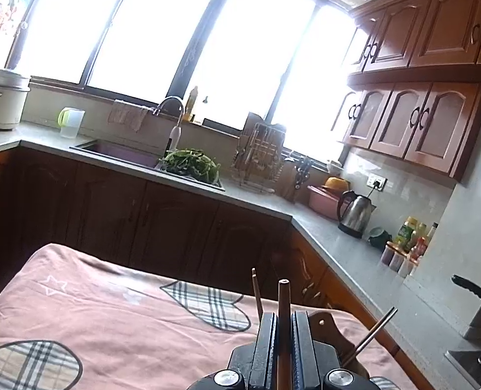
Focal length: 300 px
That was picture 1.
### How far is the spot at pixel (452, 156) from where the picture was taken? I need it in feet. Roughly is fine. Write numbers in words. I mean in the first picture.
three feet

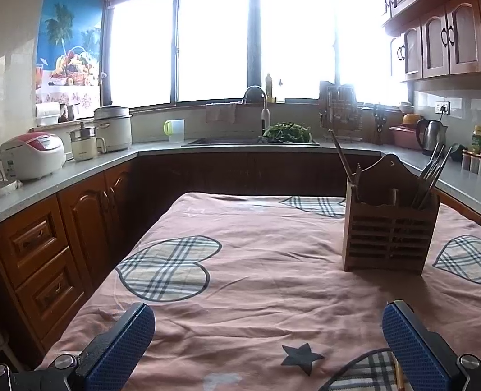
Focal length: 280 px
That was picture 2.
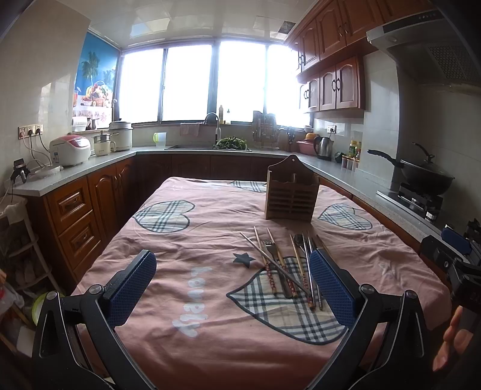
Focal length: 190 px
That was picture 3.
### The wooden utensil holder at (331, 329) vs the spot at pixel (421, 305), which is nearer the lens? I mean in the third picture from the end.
the wooden utensil holder at (331, 329)

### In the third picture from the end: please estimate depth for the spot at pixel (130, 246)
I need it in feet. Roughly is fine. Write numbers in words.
five feet

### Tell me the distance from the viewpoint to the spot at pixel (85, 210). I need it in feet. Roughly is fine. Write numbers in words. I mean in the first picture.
four feet

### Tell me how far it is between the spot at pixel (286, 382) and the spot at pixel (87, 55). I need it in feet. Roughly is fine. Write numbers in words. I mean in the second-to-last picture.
eight feet

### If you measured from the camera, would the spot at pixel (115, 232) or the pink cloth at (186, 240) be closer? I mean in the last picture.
the pink cloth at (186, 240)

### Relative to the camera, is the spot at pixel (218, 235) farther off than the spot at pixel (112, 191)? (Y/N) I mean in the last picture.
N

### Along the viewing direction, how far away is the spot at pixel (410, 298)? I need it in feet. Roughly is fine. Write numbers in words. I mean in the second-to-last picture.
one foot

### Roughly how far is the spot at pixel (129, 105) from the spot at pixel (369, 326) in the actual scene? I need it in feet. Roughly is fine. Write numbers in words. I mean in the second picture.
eight feet

